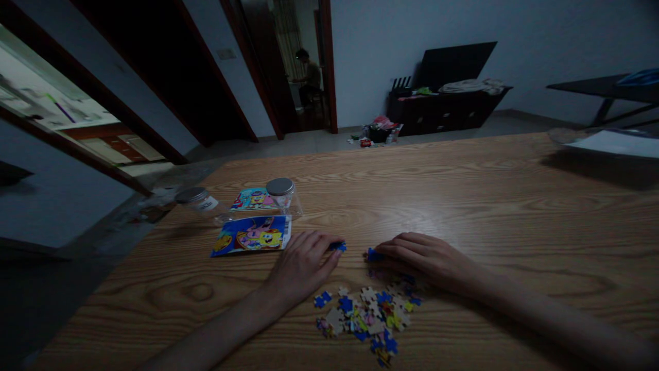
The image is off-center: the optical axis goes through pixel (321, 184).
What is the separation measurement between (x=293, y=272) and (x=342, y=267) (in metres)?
0.092

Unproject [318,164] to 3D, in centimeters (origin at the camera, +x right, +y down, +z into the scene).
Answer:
(-0.9, -9.2, 56.3)

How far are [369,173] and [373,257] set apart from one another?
308 millimetres

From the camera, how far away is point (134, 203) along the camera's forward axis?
1728 mm

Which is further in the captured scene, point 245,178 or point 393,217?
point 245,178

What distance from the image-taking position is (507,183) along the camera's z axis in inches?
15.61

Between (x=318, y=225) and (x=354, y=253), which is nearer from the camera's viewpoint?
(x=354, y=253)

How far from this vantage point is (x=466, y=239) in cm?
29.6

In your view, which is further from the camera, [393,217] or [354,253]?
[393,217]

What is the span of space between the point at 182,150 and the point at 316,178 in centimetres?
255.6

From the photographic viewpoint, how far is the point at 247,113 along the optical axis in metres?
2.105

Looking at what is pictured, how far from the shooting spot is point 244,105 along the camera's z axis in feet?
6.699

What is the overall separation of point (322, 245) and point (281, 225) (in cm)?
13.6

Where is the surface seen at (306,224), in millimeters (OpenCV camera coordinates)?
(-33, 119, 364)

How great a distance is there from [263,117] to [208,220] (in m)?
2.261

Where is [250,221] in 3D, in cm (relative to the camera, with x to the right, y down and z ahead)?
(-16.3, 11.4, 37.1)

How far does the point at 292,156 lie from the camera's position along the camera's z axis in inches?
26.10

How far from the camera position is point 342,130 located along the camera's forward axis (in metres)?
2.538

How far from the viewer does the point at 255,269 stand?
11.31 inches

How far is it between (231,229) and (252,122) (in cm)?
233.8

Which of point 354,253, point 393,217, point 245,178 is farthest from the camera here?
point 245,178

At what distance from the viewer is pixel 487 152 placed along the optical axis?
51.4 centimetres

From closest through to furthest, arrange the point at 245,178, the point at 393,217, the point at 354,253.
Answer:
the point at 354,253, the point at 393,217, the point at 245,178
